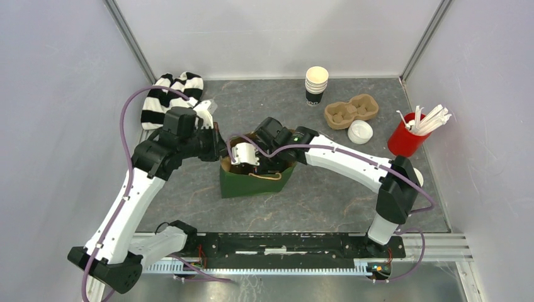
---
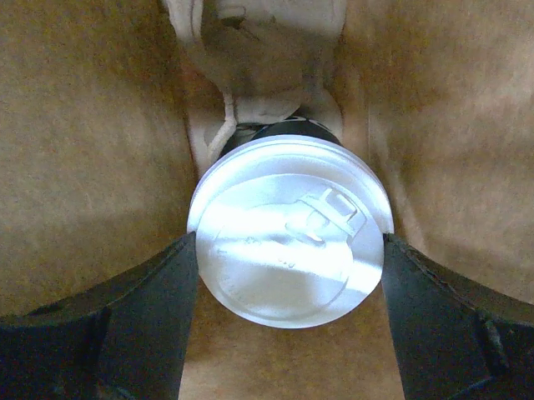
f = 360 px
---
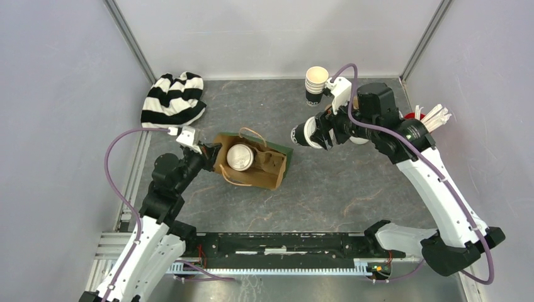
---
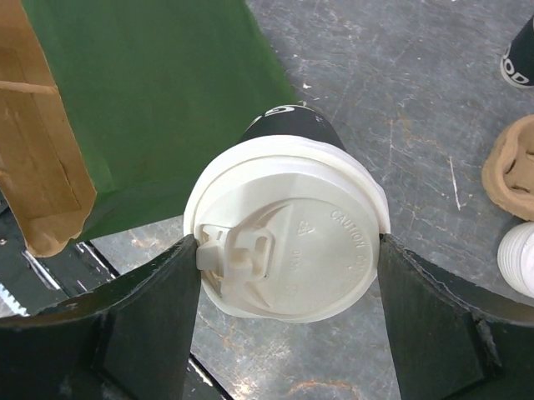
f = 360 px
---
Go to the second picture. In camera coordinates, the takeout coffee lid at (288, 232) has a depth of 14.4 centimeters.
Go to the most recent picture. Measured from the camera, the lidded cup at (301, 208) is 13.1 centimeters away.
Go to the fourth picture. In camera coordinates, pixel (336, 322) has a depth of 44.3 centimeters.
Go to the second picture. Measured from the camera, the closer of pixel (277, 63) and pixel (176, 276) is pixel (176, 276).
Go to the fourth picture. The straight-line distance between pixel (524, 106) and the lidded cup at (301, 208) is 46.6 centimeters.
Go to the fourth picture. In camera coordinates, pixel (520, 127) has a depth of 37.2 centimeters.
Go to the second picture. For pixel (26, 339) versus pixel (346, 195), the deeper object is pixel (346, 195).
